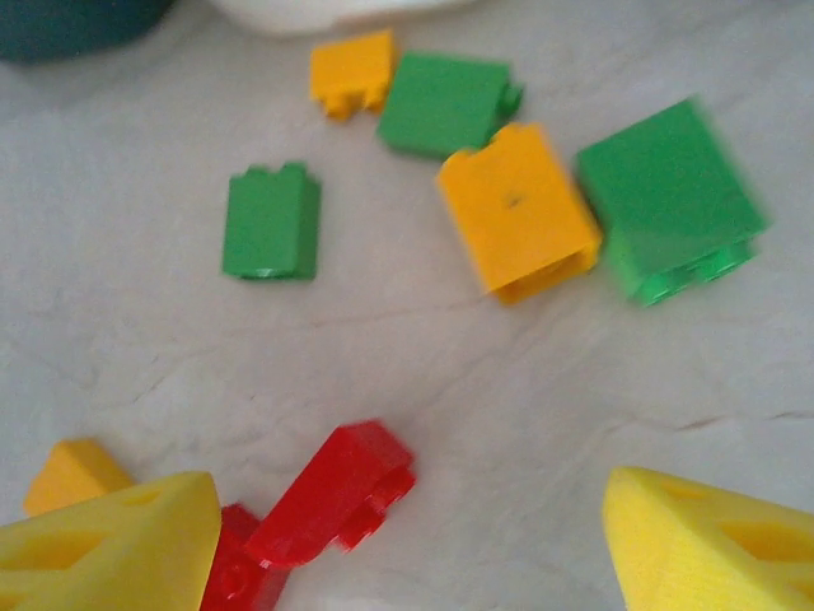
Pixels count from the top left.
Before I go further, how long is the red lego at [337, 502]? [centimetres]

5 cm

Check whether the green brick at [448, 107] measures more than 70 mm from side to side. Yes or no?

no

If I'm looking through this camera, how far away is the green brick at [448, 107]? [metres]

0.16 m

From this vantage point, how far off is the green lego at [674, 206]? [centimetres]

12 cm

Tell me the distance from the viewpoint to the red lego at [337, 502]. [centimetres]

14 cm

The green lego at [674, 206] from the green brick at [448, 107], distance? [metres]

0.08 m

